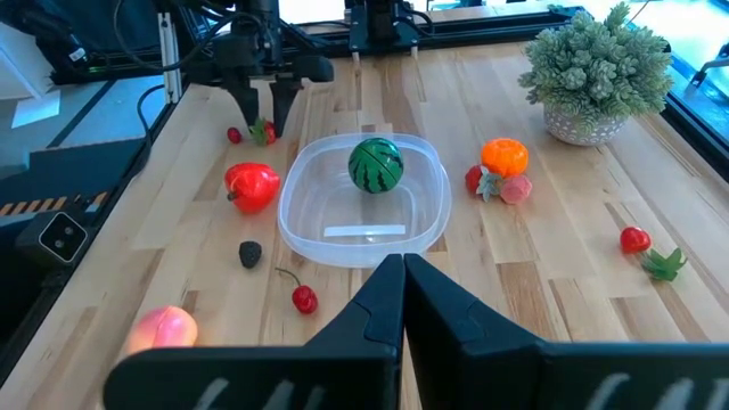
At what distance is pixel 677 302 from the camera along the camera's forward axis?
1.060 ft

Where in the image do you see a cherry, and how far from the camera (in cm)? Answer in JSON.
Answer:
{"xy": [304, 298], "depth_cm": 33.9}

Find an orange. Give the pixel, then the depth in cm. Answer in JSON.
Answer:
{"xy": [501, 157], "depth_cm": 41.8}

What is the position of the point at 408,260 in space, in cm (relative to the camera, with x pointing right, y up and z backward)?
(1.0, -1.5, -10.1)

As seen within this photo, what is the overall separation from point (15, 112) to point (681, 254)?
12.084 ft

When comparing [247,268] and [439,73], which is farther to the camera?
[439,73]

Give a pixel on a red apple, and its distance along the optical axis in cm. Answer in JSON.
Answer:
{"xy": [253, 185], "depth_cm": 41.7}

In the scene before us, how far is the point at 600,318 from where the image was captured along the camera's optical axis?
1.046ft

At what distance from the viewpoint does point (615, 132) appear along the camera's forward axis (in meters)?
0.449

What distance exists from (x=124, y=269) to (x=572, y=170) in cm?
52.7

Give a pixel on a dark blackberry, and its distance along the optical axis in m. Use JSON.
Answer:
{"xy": [248, 253], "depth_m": 0.381}

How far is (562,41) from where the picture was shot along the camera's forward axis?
415mm

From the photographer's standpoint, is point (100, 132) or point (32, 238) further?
point (100, 132)

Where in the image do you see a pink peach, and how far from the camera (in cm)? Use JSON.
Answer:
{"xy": [165, 328], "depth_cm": 30.4}

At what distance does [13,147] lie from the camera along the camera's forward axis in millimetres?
2268

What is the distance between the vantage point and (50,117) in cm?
249.7

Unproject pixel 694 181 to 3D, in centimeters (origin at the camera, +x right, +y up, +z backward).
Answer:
(37.1, 2.9, -42.2)

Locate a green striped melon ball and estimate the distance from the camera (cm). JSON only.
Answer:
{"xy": [375, 165], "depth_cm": 39.5}

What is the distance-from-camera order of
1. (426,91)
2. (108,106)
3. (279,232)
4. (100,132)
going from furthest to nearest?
(108,106)
(100,132)
(426,91)
(279,232)

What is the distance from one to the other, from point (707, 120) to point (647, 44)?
0.181 meters

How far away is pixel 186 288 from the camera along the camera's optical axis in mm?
375

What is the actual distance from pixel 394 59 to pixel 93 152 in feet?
6.151

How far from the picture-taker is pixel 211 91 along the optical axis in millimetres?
662
